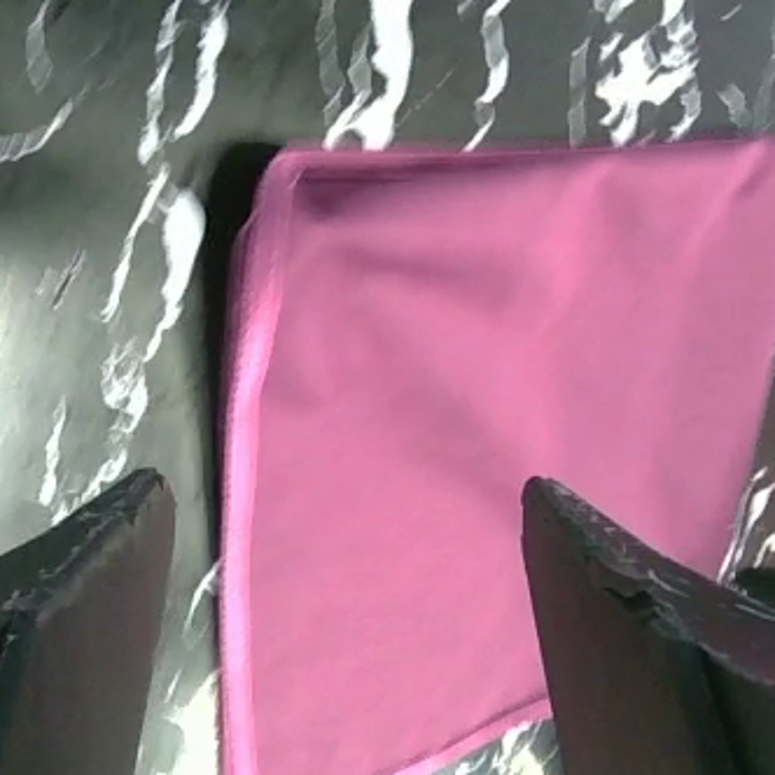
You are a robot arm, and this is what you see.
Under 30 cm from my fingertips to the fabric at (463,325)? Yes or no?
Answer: yes
